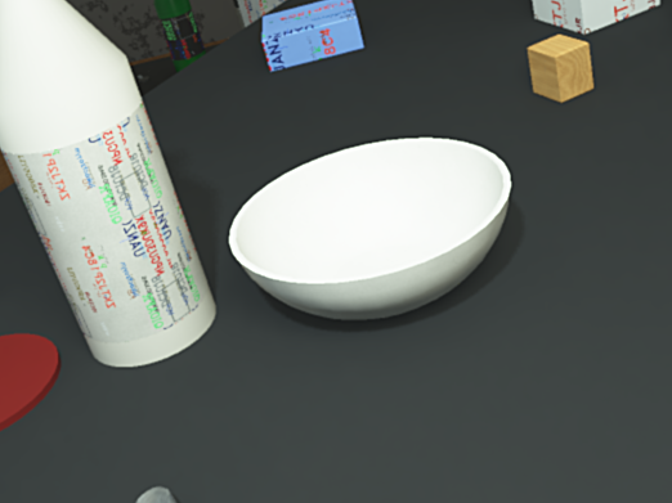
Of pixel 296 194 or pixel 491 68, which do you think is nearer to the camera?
pixel 296 194

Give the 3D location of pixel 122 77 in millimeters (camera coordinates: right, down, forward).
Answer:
(-95, -77, 430)

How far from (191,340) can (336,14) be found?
0.42 m

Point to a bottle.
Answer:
(88,166)

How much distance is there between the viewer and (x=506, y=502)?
34.5 cm

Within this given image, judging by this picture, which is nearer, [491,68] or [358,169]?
[358,169]

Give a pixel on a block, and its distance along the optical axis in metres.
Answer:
[560, 68], 0.612 metres

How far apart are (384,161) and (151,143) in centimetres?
13.5

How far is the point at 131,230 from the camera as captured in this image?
44.5cm

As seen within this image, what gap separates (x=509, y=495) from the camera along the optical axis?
34.7cm

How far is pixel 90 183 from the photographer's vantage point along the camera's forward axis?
0.43 metres

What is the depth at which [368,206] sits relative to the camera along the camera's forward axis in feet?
1.73

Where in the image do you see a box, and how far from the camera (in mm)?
(310, 32), 802 mm

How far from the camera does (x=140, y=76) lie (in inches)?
70.25

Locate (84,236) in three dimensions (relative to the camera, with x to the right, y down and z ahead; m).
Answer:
(-0.114, -0.007, 0.440)

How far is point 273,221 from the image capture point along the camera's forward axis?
508mm

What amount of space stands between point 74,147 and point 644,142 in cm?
31.7

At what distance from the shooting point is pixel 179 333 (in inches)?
18.75

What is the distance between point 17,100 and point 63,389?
0.480 ft
